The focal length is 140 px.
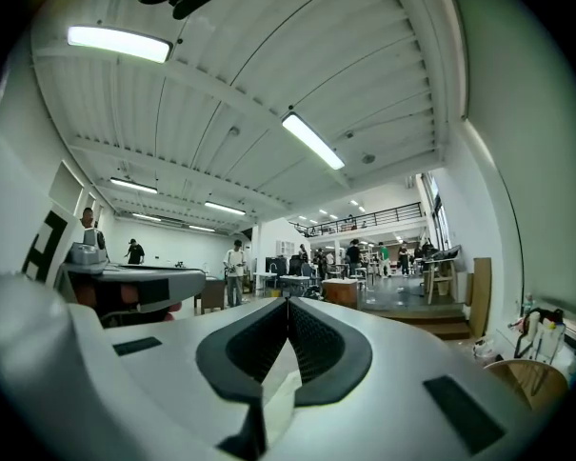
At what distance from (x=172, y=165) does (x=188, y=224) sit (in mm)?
3360

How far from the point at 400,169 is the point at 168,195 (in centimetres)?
591.0

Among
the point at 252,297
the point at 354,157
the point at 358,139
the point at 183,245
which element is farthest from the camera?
the point at 183,245

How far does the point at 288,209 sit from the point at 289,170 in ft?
5.420

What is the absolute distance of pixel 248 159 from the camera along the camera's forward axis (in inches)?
92.31

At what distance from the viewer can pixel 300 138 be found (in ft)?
4.946

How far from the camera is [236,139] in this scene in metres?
1.873

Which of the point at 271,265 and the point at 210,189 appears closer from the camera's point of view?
the point at 210,189

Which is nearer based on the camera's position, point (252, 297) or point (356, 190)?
point (356, 190)

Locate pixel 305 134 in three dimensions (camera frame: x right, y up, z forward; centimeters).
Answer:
(20.0, 110.1, 144.9)

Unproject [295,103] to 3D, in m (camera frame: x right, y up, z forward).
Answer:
(0.094, 1.499, 1.342)

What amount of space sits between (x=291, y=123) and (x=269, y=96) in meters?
0.460

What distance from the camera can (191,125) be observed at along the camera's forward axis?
1.489m

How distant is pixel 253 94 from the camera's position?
121.9 cm

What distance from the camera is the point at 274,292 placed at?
4.156m

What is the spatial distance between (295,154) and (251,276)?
14.742ft

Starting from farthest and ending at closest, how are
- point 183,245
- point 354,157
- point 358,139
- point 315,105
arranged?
point 183,245 > point 354,157 > point 358,139 > point 315,105

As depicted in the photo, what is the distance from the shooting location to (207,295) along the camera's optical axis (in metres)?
2.407

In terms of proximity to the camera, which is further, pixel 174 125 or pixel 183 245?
pixel 183 245

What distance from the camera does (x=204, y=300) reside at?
7.715 ft

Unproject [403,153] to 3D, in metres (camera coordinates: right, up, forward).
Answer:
(2.078, 1.364, 1.966)

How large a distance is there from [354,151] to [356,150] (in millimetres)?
54

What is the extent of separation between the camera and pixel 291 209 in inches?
165.94
